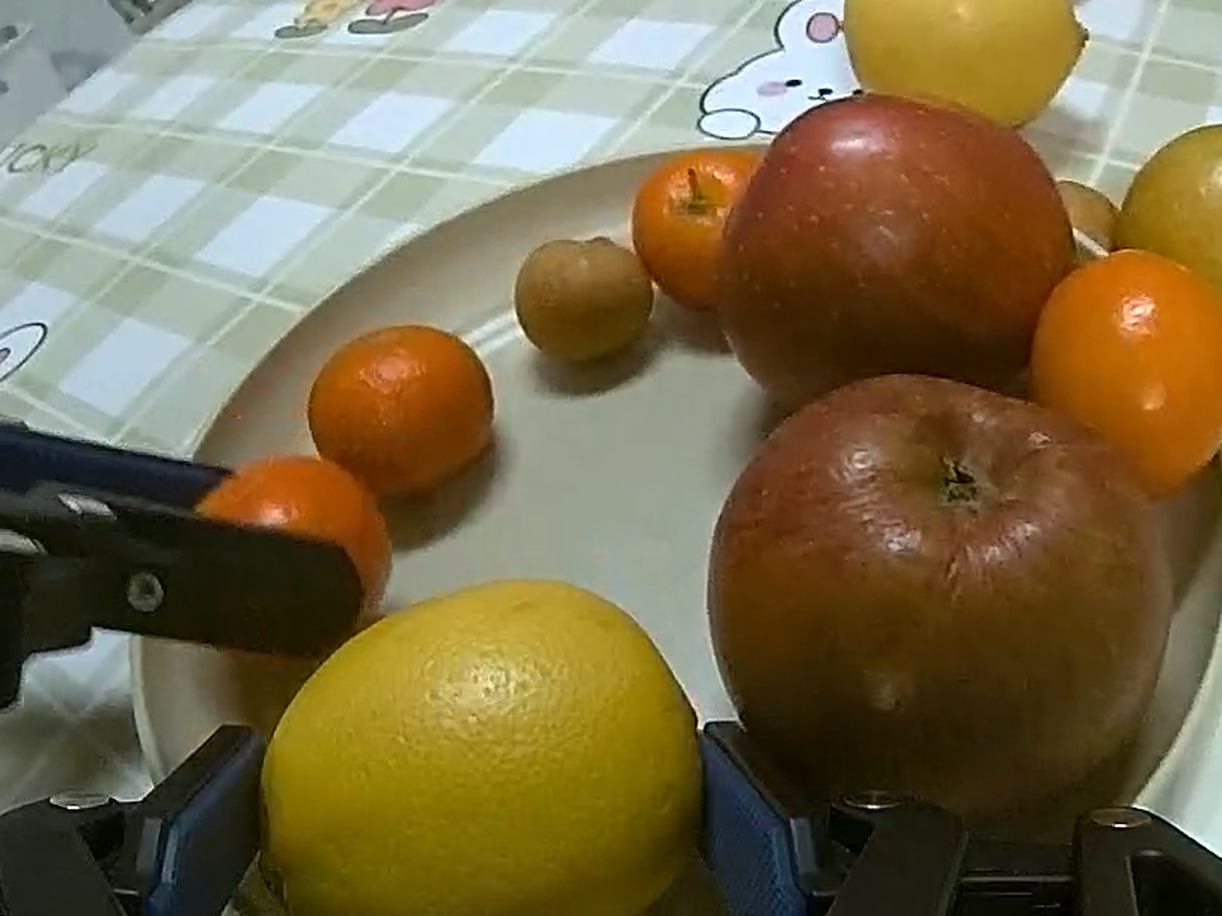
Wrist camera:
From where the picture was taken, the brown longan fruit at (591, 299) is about 9 in away.
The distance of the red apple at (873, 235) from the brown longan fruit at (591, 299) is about 3 in.
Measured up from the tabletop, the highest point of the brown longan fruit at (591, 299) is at 1 in.
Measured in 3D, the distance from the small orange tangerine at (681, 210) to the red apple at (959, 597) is 5 in.
